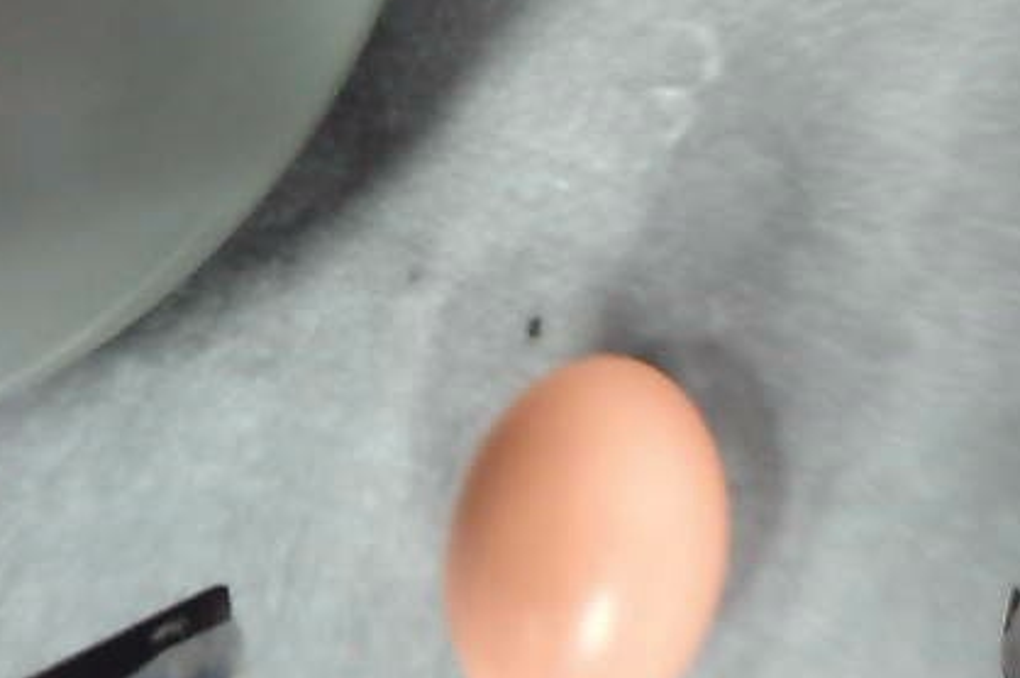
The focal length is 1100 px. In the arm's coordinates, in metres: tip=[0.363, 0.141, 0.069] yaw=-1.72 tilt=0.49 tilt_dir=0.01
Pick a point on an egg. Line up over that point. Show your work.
Egg: at (589, 528)
Where the gripper would land: (638, 603)
Error right in the picture: about -0.007 m
Error up in the picture: about 0.010 m
Picture right, in the arm's axes = (cos(yaw), sin(yaw)) = (cos(-1.72), sin(-1.72)) = (-0.149, -0.989)
Picture up, in the arm's axes = (-sin(yaw), cos(yaw)) = (0.989, -0.149)
Move = error right * picture right + error up * picture up = -0.007 * (-0.149, -0.989) + 0.010 * (0.989, -0.149) = (0.011, 0.005) m
Target = tip + move = (0.363, 0.141) + (0.011, 0.005) = (0.374, 0.146) m
Length of the move = sqrt(0.011^2 + 0.005^2) = 0.012 m
Lined up before the move (within 0.02 m)? 0.012 < 0.02, so yes
